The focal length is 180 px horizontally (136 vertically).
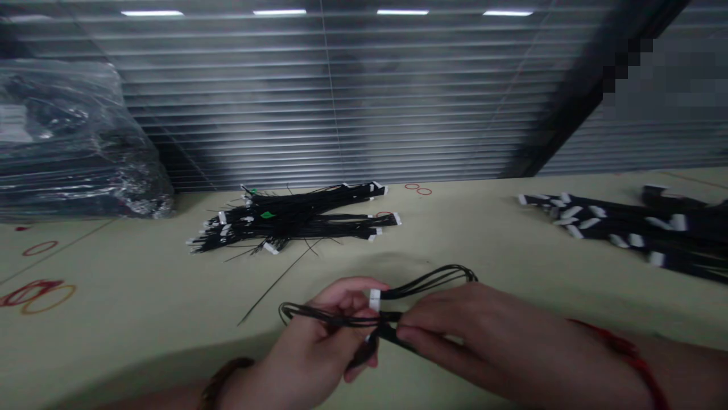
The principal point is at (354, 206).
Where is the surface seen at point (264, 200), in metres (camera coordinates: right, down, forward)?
(-0.202, -0.019, 0.404)

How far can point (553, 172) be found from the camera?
0.515 meters

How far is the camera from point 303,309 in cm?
14.7

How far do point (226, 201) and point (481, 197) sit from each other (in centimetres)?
61.2

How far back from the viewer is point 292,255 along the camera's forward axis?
27.7 centimetres

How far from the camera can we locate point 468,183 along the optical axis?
49.5cm

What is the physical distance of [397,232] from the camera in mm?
322

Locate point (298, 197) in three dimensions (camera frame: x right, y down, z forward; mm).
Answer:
(-126, -26, 405)

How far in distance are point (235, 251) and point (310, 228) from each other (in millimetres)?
125

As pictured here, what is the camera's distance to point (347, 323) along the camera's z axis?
0.456 feet

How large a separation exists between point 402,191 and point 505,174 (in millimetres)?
309

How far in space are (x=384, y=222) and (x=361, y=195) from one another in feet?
0.401

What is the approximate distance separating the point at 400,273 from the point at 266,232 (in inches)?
9.27

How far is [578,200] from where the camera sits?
32.9 centimetres

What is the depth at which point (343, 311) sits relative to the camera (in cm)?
17.4

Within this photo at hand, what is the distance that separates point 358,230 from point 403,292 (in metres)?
0.172

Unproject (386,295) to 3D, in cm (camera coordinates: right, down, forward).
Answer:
(2.8, 10.3, 15.7)

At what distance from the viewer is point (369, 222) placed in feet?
1.087
